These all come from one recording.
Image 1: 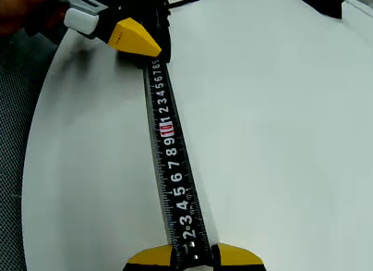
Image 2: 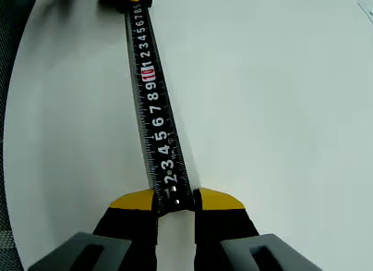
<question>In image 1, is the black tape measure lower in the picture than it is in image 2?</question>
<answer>yes</answer>
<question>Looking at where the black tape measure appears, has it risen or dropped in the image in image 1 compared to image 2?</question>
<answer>dropped</answer>
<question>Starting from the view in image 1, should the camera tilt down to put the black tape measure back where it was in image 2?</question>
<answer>yes</answer>
